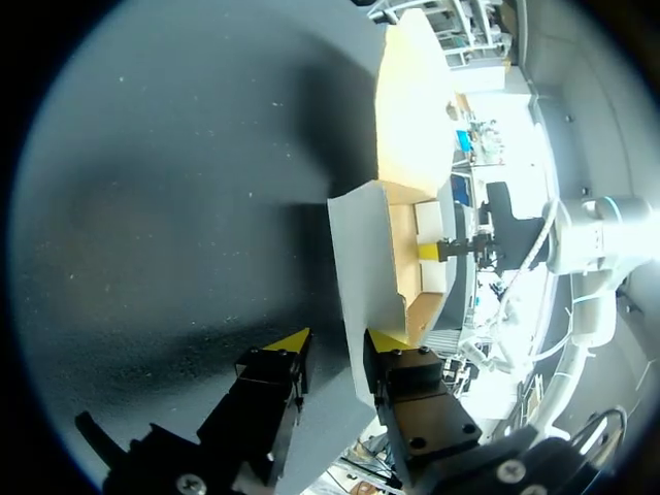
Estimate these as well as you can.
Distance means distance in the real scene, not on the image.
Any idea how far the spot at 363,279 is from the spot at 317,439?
15 cm
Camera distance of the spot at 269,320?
11 cm
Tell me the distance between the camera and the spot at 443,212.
50 cm
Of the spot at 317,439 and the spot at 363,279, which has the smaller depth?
The spot at 363,279
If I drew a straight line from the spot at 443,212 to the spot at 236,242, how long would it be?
52 cm
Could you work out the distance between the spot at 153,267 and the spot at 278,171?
9 cm
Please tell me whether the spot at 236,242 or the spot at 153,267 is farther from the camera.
The spot at 236,242
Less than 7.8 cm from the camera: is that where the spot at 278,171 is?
No
